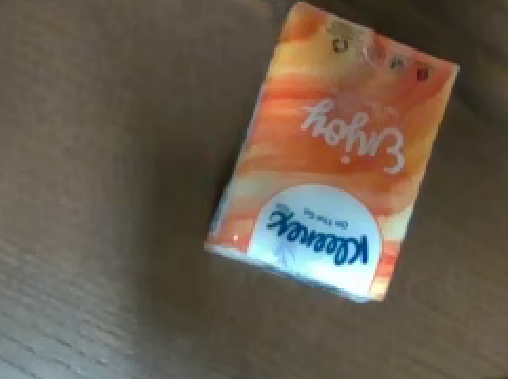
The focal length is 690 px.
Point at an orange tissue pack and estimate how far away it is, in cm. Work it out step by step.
Pixel: (321, 192)
Edges: (292, 276), (379, 37)
Apparent size = √((379 − 292)² + (276 − 37)²) = 254 px
Real size ≈ 7.4 cm
Depth = focal length × real size / apparent size = 690 × 7.4 / 254 = 20.1 cm
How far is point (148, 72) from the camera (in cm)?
21.5
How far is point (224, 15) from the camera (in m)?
0.220
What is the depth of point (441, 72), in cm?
20.0
